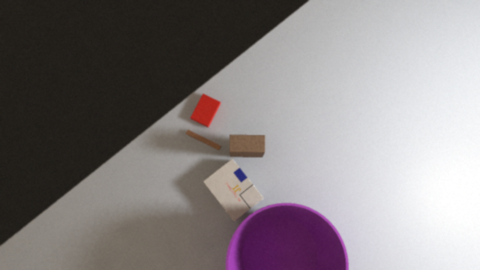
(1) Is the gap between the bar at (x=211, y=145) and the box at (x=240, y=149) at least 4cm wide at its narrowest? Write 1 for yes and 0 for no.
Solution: 0
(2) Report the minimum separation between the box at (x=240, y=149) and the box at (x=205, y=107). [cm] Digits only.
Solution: 5
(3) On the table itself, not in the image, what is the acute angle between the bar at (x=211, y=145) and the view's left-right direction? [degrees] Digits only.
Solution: 26
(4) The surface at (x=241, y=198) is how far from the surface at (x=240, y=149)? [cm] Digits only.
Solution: 10
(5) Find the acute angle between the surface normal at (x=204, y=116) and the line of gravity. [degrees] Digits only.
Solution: 0
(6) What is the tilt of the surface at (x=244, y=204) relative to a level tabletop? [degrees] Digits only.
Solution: 0
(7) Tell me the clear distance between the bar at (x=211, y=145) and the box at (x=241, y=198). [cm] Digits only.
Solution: 3
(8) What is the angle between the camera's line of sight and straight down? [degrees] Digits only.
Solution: 9
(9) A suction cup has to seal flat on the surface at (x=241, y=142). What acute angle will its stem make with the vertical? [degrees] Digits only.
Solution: 0
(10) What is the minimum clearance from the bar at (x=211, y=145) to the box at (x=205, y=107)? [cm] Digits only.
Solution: 2
